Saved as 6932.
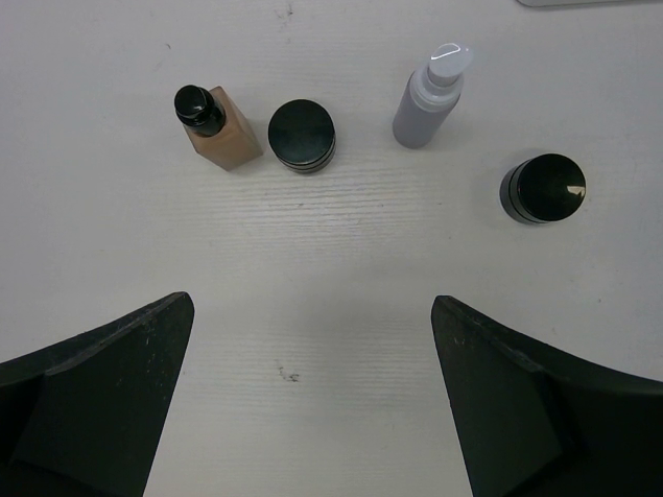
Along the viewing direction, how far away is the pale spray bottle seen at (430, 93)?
21.5 centimeters
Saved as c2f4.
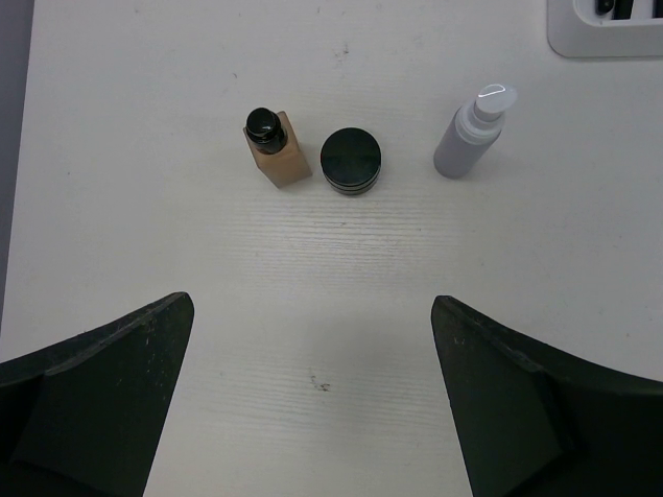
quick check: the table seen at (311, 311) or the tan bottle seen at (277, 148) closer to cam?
The tan bottle
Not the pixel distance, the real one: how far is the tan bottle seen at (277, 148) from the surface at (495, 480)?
21.9 centimeters
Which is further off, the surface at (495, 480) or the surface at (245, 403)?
The surface at (245, 403)
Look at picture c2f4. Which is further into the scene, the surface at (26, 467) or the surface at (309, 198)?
The surface at (309, 198)
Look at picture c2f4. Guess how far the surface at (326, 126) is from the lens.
33.5 centimeters
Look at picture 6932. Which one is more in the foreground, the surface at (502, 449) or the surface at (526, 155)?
The surface at (502, 449)
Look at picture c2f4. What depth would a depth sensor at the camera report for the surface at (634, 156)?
31.3 centimeters
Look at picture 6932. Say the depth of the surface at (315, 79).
30.3 centimeters
